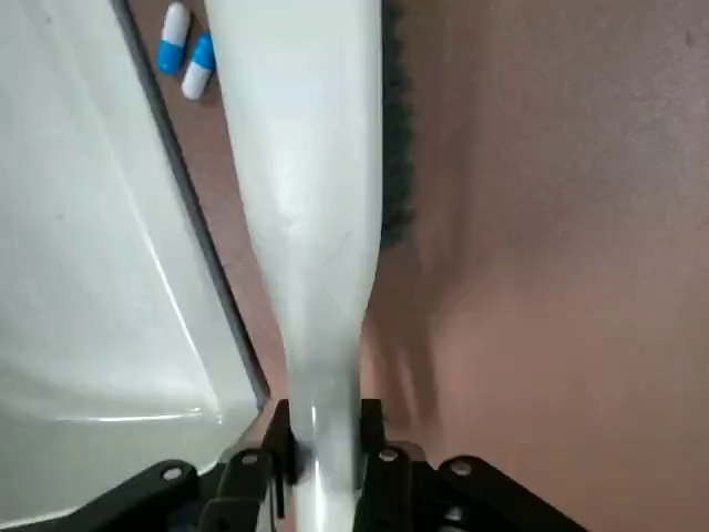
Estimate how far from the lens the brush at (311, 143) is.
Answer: It's 10.1 centimeters away.
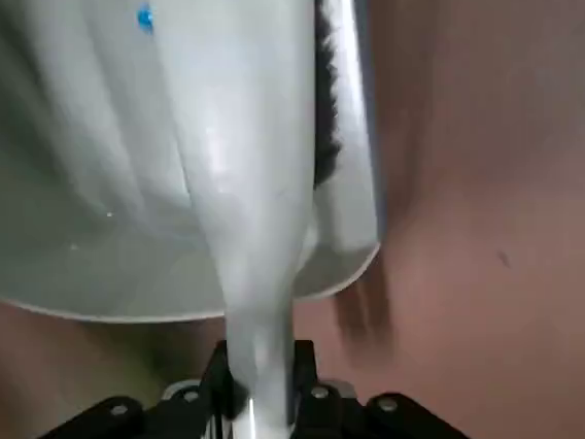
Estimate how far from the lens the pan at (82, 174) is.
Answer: It's 18.2 centimeters away.
